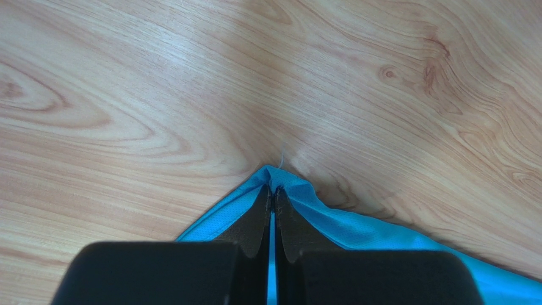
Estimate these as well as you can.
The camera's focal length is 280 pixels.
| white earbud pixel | not found |
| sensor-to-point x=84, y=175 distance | 139mm |
